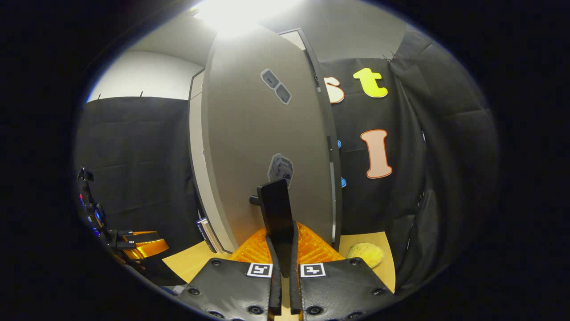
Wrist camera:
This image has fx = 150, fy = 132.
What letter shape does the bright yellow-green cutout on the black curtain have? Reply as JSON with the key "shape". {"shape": "lowercase letter t"}
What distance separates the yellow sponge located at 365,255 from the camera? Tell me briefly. Roughly 43.0 centimeters from the viewpoint.
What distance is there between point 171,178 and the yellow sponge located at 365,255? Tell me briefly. ~153.7 centimeters
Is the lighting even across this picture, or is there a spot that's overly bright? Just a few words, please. Uneven, with a glaring bright spot at the top
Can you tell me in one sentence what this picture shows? A fisheye view from a gripper shows its dark jaws in front of a tall grey panel, with black curtains and colorful letters hanging behind a light wooden surface.
